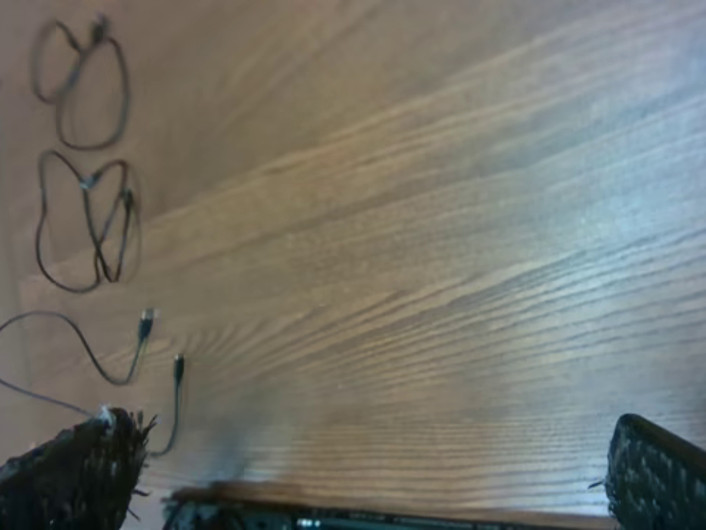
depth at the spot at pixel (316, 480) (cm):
50.5
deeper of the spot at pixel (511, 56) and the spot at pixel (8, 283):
spot at pixel (8, 283)
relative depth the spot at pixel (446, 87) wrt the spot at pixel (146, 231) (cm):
-27.2
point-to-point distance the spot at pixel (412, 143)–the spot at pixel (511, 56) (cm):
10.5
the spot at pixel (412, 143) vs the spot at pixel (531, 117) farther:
spot at pixel (412, 143)
